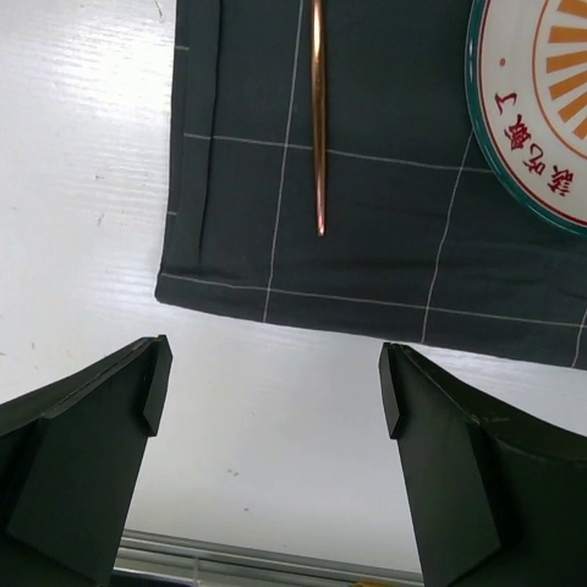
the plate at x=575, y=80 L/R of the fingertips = Right.
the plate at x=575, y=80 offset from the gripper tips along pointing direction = 6.2 in.
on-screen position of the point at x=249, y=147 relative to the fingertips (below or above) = Above.
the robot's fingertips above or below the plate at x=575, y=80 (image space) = Below.
